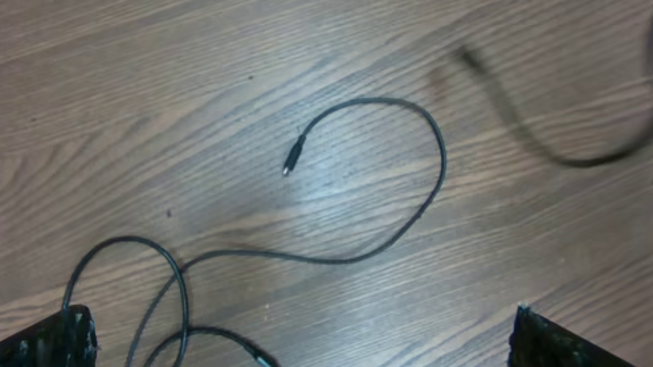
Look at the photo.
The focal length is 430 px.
[request] The surface at 236,180 — depth?
[reply] 40.0 cm
[request] How far does the camera sit from the surface at 58,28?
[reply] 38.9 cm
[request] What's the 3D distance the surface at 58,28 to the surface at 547,141?
[reply] 48.1 cm
[request] Depth to the surface at 61,170, please.
[reply] 38.4 cm
[request] What's the range from the camera to the surface at 576,25?
[reply] 43.9 cm
[request] How far does the surface at 567,170 lie from the point of view of this shot?
[reply] 43.2 cm
[request] Tell me if the surface at 547,141 is nearer to the camera than 20 cm.
[reply] no
